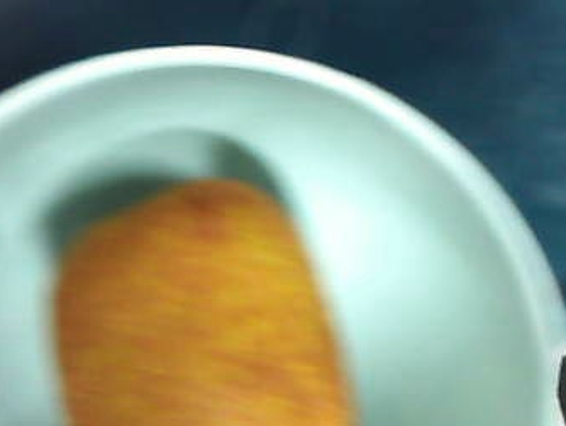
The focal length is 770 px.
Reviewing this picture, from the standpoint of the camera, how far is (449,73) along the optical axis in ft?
0.60

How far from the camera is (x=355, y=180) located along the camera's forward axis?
0.519 feet

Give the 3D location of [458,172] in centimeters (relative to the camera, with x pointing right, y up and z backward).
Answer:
(3.1, 0.7, -13.6)

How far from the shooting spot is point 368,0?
180 millimetres

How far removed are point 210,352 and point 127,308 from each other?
0.02 metres

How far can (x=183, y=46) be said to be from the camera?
17.8 cm

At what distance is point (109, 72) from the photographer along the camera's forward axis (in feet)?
0.41

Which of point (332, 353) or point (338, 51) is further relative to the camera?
point (338, 51)

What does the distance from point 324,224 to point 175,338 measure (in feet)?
0.15

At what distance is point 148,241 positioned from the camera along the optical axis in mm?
142

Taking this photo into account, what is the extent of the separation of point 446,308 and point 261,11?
0.08m

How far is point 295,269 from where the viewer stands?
5.98 inches

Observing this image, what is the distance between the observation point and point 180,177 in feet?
0.54

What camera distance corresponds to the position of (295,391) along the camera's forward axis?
147 mm

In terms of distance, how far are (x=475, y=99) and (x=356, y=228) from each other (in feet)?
0.15

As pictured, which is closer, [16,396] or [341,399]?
[341,399]

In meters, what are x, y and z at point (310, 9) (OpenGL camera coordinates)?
(0.007, 0.048, -0.179)

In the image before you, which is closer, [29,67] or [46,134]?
[46,134]

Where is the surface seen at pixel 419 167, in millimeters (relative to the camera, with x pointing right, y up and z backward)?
(25, 8, -141)

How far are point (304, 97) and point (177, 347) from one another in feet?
0.17

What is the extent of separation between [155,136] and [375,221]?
0.05 meters
